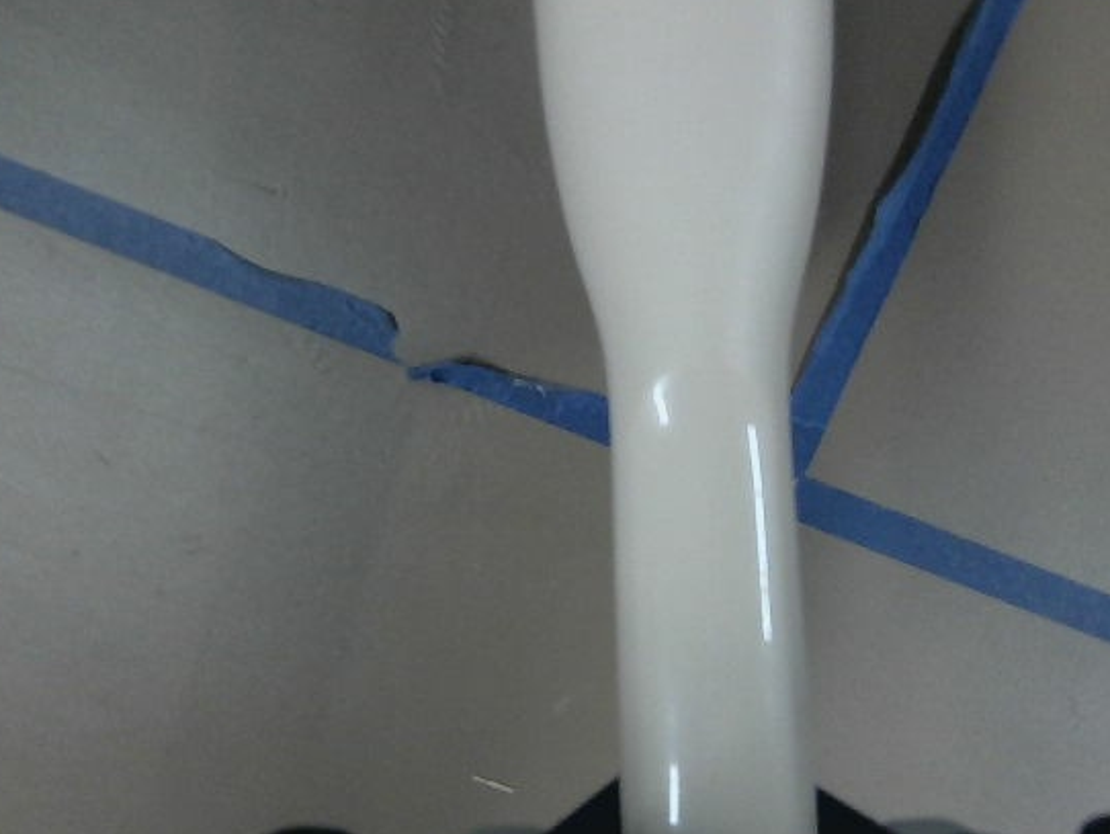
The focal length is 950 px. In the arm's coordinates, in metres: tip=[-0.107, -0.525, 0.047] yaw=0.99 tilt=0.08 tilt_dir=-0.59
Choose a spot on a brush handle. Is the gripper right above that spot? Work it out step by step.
Brush handle: at (680, 48)
Spot straight below the gripper: (684, 655)
Gap right in the image ≈ -0.003 m
Gap up in the image ≈ 0.113 m
Image right, in the arm's axes = (cos(yaw), sin(yaw)) = (cos(0.99), sin(0.99)) = (0.549, 0.836)
Image up, in the arm's axes = (-sin(yaw), cos(yaw)) = (-0.836, 0.549)
Move = gap right × image right + gap up × image up = -0.003 × (0.549, 0.836) + 0.113 × (-0.836, 0.549) = (-0.096, 0.060) m
New position = tip + move = (-0.107, -0.525) + (-0.096, 0.060) = (-0.203, -0.465) m
Length of the move = √((-0.096)² + 0.060²) = 0.113 m
Lined up (within 0.02 m)? 0.113 ≥ 0.02, so no
